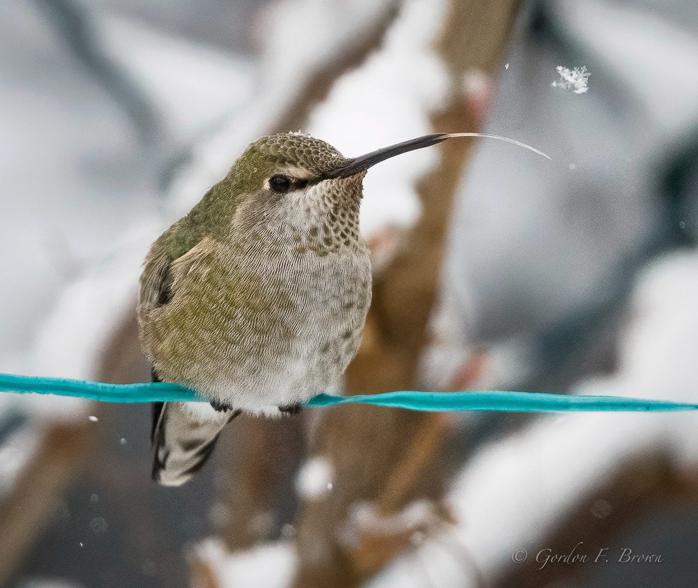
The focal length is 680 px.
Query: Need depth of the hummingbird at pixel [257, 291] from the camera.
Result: 11.7 cm.
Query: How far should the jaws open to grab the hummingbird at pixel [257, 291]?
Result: 3.9 cm.
